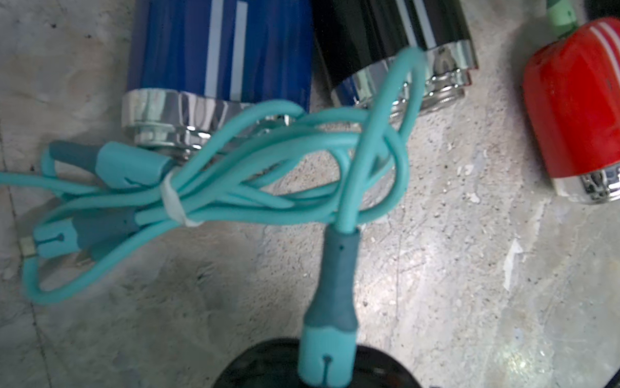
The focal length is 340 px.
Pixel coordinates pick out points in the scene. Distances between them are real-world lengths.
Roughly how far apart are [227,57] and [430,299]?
0.121 m

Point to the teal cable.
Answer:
(378,132)

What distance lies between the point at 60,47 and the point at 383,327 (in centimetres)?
15.4

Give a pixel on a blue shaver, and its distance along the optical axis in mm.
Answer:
(218,25), 104 mm

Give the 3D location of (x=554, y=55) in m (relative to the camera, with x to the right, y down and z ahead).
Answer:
(0.106, -0.056, 0.149)

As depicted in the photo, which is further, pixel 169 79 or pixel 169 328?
pixel 169 328

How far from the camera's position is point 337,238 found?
0.072 meters

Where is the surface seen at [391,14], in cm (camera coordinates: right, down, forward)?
(2.8, -5.7, 12.0)

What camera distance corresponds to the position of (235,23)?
0.105 meters

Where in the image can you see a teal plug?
(328, 362)

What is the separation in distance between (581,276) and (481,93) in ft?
0.332

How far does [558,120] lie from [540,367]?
10.8 centimetres

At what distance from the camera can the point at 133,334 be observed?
12.1 cm

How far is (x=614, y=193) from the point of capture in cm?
14.2

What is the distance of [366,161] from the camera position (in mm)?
71

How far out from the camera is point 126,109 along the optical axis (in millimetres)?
102

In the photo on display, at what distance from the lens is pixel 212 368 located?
12.6 centimetres

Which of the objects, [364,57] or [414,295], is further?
[414,295]

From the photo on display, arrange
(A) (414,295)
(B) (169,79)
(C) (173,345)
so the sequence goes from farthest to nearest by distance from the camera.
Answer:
1. (A) (414,295)
2. (C) (173,345)
3. (B) (169,79)

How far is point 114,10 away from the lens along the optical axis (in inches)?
4.92
